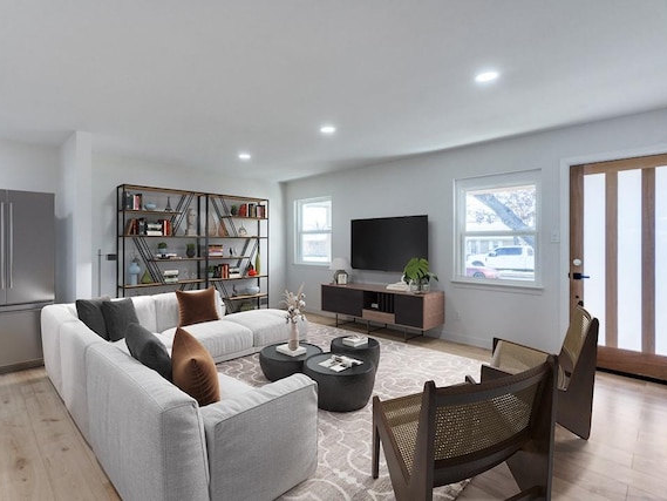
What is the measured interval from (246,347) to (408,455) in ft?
8.61

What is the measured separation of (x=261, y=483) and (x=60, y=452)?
1.51m

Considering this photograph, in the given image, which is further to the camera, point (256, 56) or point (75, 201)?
point (75, 201)

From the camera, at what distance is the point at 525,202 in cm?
431

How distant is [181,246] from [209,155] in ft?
5.05

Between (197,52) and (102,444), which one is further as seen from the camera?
(197,52)

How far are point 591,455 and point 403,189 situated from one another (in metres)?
3.72

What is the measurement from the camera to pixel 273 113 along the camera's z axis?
11.1 feet

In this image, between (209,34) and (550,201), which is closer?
(209,34)

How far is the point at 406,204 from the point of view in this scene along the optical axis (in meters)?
5.30

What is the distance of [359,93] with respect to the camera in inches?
117

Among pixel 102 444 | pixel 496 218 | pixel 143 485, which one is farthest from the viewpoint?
pixel 496 218

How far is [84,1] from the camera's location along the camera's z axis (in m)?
1.82

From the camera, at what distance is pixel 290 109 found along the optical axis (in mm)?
3303

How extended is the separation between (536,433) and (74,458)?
8.36ft

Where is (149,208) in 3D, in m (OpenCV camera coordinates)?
(-2.52, -0.58, 5.03)

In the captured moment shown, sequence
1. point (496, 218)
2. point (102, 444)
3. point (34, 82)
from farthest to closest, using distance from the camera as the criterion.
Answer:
1. point (496, 218)
2. point (34, 82)
3. point (102, 444)

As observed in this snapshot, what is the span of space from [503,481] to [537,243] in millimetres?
2823

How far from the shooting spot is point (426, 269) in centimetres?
481

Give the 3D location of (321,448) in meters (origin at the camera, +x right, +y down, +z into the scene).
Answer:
(-0.07, 1.24, 2.32)

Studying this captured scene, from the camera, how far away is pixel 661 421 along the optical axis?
108 inches

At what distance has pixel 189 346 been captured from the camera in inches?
76.9

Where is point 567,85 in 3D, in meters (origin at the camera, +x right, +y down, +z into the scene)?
(1.77, -1.25, 2.84)
